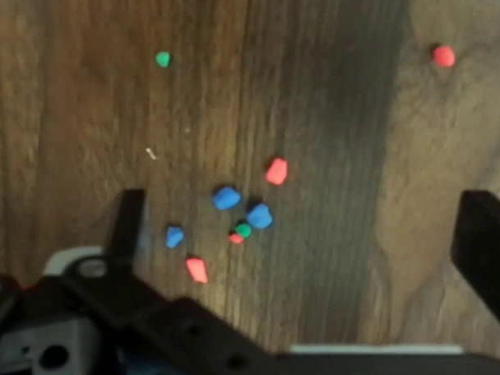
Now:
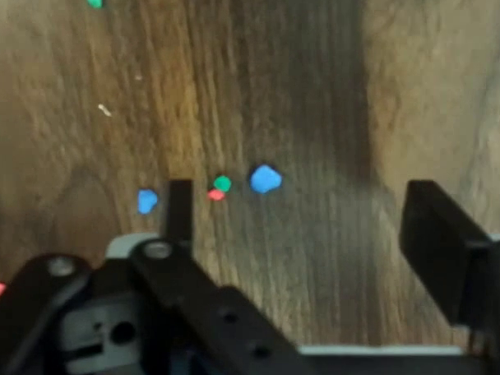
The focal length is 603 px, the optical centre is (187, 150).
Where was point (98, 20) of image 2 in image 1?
[161, 76]
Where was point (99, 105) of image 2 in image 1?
[147, 149]
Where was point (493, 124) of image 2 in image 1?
hidden
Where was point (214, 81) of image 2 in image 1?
[253, 142]
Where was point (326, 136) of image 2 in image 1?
[340, 200]
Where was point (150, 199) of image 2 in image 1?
[177, 236]
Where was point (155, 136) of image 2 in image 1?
[192, 181]
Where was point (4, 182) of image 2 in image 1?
[46, 204]
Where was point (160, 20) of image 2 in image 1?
[217, 84]
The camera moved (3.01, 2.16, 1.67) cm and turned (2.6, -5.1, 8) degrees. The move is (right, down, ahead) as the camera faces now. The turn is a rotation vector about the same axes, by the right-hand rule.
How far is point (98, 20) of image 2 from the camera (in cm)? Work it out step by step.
Same point in image 1: (161, 76)
Lens distortion: small
With the camera's turn undone = (161, 76) rotated by (-2.6, 5.1, -8) degrees = (206, 104)
Shift in x = 206 - 98 = 108 px
Pixels from centre = 206 - 187 = 19 px
Depth = (focal length * move right - pixels from centre * move ahead) / shift = (603 * 3.01 - 19 * 1.67) / 108 = (1815.03 - 31.73) / 108 = 1783.3 / 108 = 16.5 cm
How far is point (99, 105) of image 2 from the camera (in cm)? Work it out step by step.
Same point in image 1: (147, 149)
Lens distortion: small
With the camera's turn undone = (147, 149) rotated by (-2.6, 5.1, -8) degrees = (203, 178)
Shift in x = 203 - 99 = 104 px
Pixels from centre = 203 - 187 = 16 px
Depth = (focal length * move right - pixels from centre * move ahead) / shift = (603 * 3.01 - 16 * 1.67) / 104 = (1815.03 - 26.72) / 104 = 1788.31 / 104 = 17.2 cm
